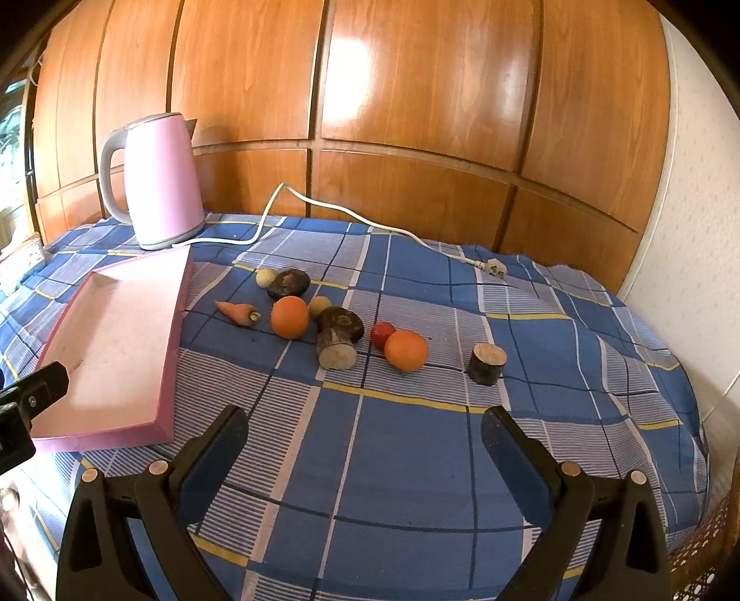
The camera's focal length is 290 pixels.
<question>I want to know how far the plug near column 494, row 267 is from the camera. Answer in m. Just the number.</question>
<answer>0.407</answer>
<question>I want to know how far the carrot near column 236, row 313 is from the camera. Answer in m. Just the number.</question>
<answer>0.265</answer>
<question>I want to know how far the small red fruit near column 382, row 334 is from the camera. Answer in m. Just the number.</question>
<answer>0.263</answer>
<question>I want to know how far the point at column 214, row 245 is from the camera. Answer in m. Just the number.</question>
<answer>0.398</answer>
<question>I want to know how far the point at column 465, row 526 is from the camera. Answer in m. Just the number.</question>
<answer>0.139</answer>
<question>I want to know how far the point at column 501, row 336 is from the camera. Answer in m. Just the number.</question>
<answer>0.309</answer>
